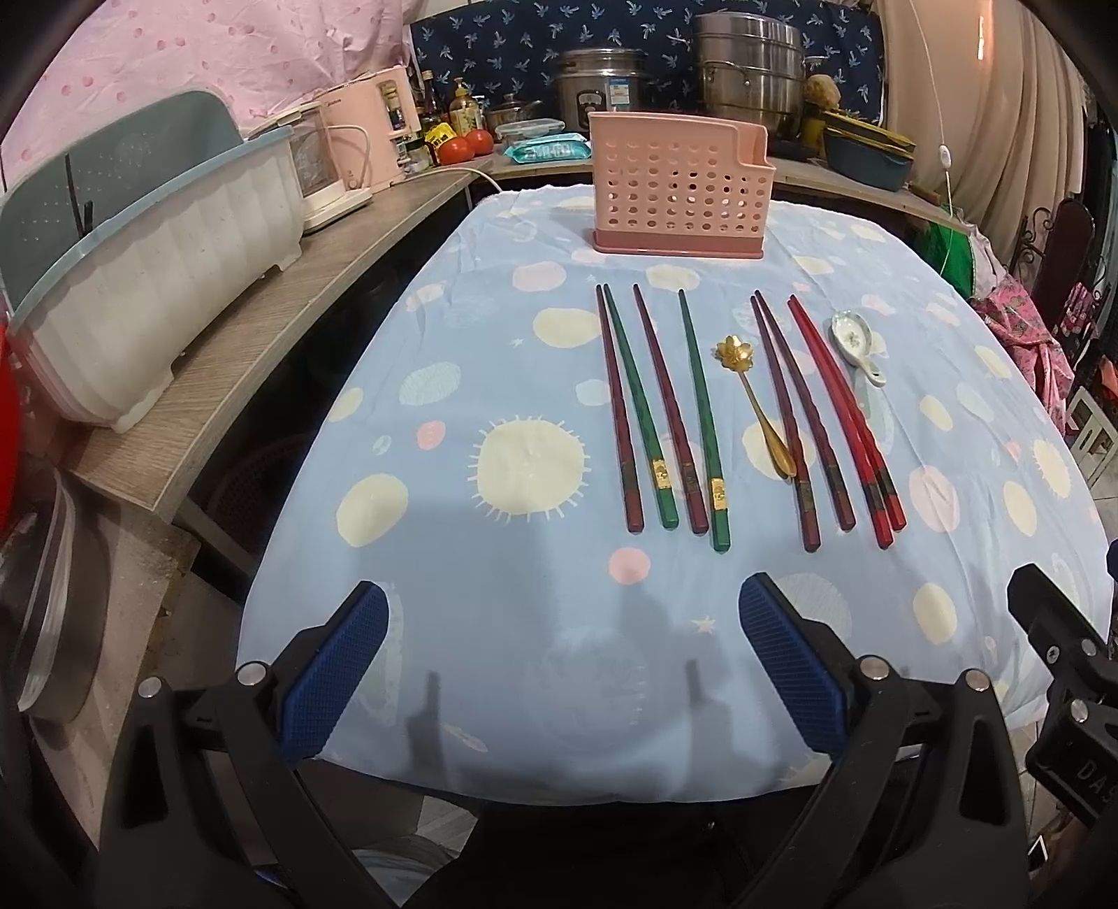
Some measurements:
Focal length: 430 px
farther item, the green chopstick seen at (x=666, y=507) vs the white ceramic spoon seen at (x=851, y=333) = the white ceramic spoon
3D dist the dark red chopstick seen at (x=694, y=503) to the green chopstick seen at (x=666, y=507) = 0.015 m
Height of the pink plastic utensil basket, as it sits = 0.137 m
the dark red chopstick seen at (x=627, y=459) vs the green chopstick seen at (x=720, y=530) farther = the dark red chopstick
